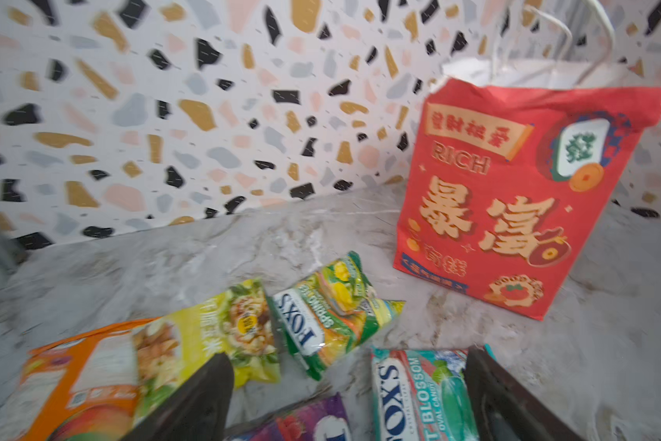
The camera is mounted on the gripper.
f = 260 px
My fingers vs the purple packet @ [306, 420]: how far apart, left to right? Answer: 39 mm left
